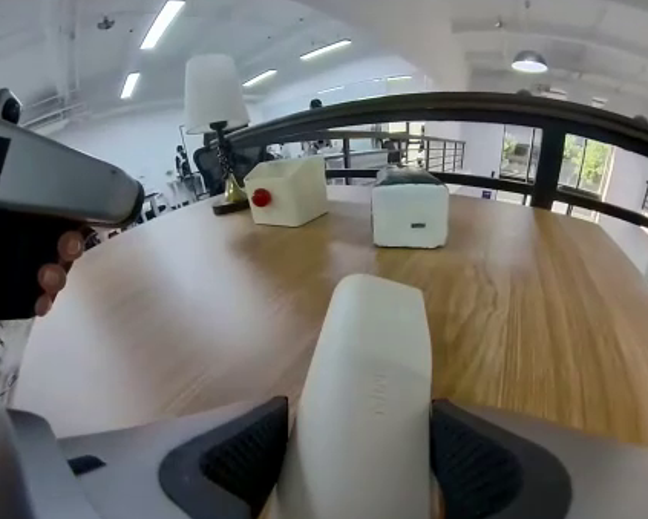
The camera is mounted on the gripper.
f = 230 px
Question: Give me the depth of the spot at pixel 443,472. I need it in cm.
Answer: About 5.4 centimetres

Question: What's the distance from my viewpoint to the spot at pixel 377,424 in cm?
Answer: About 7.0 centimetres

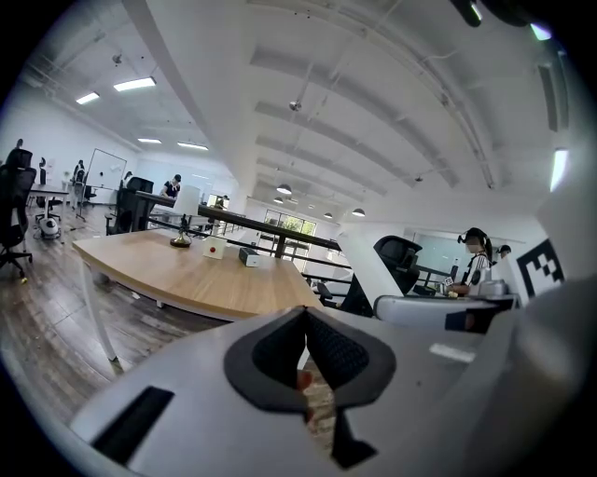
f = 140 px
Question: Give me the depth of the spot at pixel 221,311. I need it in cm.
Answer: About 38.2 centimetres

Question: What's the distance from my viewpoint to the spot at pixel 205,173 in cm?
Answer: About 451.4 centimetres

